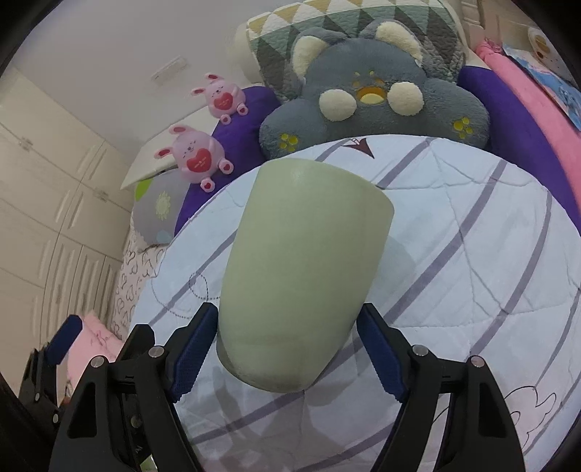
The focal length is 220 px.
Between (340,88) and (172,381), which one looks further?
(340,88)

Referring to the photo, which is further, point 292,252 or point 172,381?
point 292,252

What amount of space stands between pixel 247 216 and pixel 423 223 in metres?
0.11

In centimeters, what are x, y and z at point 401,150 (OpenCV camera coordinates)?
(9.4, -7.9, 15.2)

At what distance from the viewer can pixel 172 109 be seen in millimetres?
945

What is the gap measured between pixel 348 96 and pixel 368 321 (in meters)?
0.54

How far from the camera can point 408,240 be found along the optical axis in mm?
129

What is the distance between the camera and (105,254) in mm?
1255

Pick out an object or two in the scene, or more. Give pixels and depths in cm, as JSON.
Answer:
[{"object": "pale green cup", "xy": [301, 269], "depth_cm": 8.7}, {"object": "striped blue quilt", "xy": [472, 254], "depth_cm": 10.6}]

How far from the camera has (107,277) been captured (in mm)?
1254

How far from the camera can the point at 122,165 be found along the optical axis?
1.32 meters

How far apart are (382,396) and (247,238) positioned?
118mm

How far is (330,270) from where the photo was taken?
0.09 m

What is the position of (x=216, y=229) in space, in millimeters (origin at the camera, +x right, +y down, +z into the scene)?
(-65, -18, 202)

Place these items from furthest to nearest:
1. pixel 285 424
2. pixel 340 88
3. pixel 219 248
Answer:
1. pixel 340 88
2. pixel 219 248
3. pixel 285 424

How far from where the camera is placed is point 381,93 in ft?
1.34

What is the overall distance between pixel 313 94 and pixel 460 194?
20.21 inches

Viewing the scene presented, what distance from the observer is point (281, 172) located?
0.09 metres
